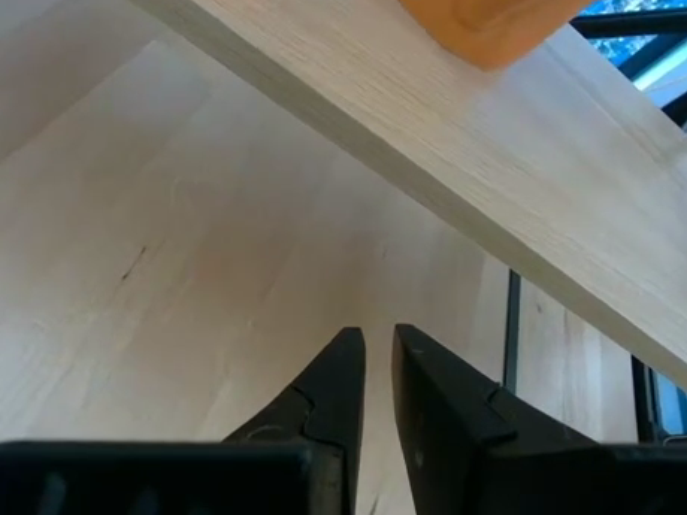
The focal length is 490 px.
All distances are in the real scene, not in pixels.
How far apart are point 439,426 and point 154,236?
20.9 cm

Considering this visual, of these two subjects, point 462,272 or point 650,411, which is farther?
point 650,411

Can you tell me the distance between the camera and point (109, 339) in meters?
0.214

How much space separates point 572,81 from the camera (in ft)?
0.797

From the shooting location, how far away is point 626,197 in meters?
0.214

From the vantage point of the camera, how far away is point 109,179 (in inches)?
9.83

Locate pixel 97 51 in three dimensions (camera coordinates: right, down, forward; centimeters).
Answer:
(-14.5, -12.1, 28.2)

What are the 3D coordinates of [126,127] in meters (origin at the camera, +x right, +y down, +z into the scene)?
(-0.122, -0.073, 0.269)

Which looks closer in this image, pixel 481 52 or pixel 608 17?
pixel 481 52

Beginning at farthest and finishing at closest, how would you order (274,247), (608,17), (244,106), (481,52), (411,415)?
1. (608,17)
2. (244,106)
3. (274,247)
4. (481,52)
5. (411,415)

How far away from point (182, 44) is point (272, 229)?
0.144 metres

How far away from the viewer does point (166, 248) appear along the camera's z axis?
0.819 feet

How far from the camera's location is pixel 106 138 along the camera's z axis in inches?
10.22

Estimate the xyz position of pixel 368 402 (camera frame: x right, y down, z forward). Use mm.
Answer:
(14, 82, 273)

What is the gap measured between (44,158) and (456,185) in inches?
8.03

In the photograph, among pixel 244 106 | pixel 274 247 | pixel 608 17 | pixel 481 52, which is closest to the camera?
pixel 481 52

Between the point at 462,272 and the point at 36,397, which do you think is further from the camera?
the point at 462,272

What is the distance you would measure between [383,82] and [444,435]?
113 millimetres

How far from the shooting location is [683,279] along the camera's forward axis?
20.7 centimetres

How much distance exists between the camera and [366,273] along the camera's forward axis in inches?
12.53

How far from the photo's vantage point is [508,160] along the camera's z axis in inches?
6.79

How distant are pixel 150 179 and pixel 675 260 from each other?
260 millimetres

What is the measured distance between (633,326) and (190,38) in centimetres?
17.0
